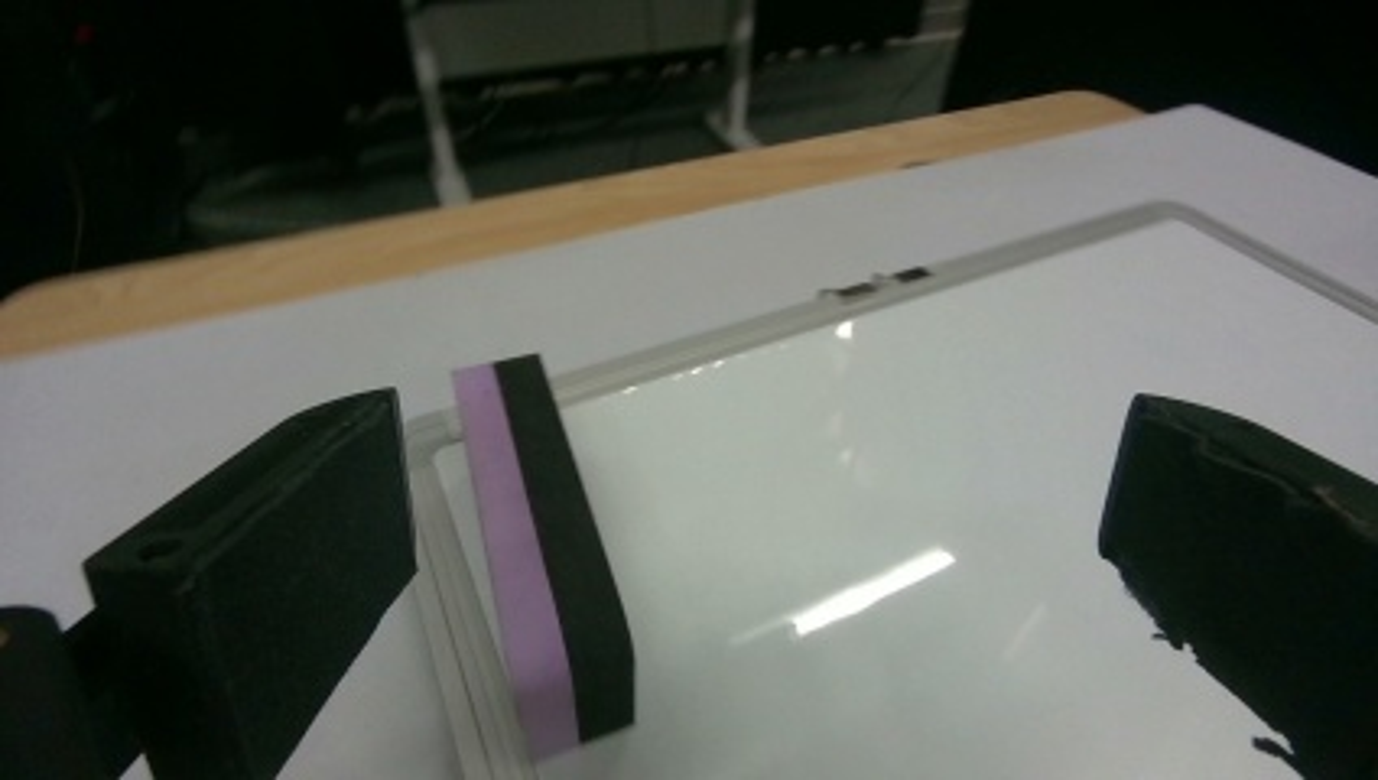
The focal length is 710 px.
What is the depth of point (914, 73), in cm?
233.2
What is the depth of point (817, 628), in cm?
21.1
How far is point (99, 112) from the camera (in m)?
1.237
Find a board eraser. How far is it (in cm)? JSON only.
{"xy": [557, 602], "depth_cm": 15.9}
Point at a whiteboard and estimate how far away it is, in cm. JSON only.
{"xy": [849, 472], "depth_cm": 25.5}
